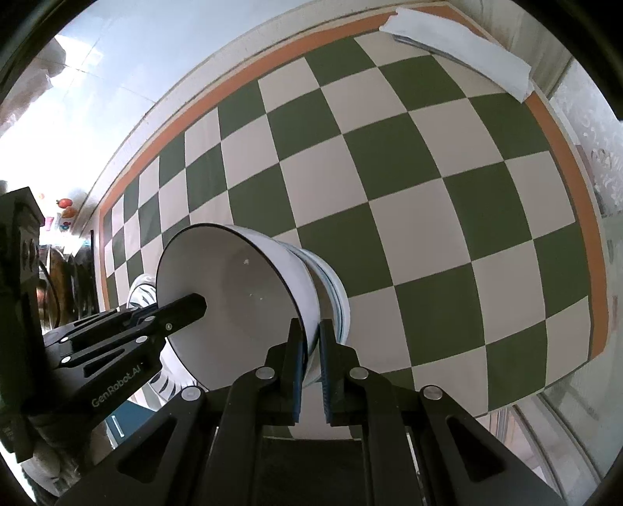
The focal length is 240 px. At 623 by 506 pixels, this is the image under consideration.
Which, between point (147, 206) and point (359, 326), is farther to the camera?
point (147, 206)

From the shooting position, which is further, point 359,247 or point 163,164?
point 163,164

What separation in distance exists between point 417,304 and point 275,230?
6.26 inches

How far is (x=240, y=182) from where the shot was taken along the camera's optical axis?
0.270m

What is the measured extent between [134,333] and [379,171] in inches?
9.07

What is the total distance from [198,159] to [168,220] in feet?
0.342

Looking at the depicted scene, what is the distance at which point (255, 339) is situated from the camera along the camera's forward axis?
0.158 m

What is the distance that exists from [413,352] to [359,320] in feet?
0.201

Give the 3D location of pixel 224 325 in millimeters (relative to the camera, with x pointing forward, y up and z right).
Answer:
(157, -44, -59)

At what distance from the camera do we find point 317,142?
0.234 m

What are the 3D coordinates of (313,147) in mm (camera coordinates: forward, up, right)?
(236, 122, 5)

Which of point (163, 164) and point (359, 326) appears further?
point (163, 164)

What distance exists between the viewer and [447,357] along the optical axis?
0.184 meters

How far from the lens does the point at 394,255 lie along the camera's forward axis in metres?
0.206

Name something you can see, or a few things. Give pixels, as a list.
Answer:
- folded white paper (463, 51)

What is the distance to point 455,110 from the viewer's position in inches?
6.97

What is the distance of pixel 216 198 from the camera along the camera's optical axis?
0.934 feet

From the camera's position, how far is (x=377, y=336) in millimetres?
210
